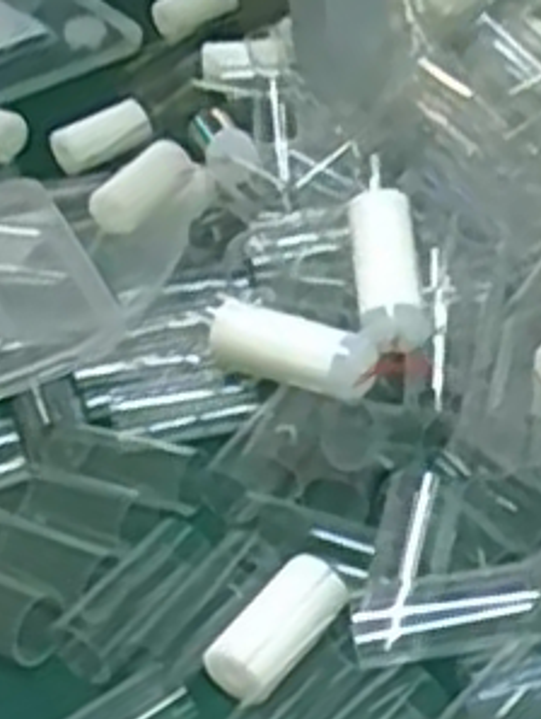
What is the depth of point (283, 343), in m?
0.406
